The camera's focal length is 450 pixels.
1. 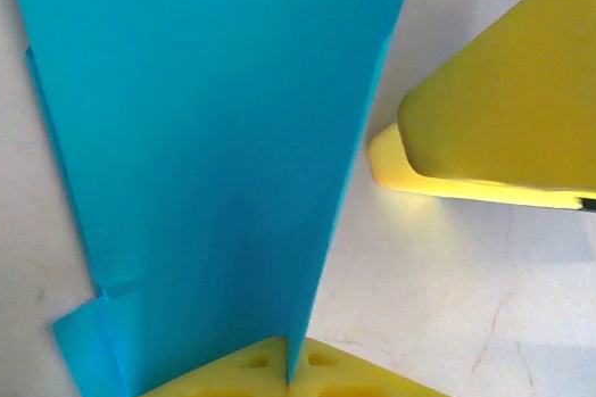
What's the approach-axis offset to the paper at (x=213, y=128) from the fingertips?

2.8 cm

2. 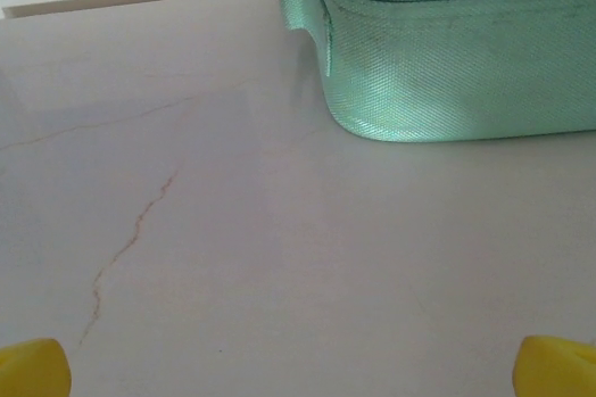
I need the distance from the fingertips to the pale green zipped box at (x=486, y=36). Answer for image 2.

16.2 cm

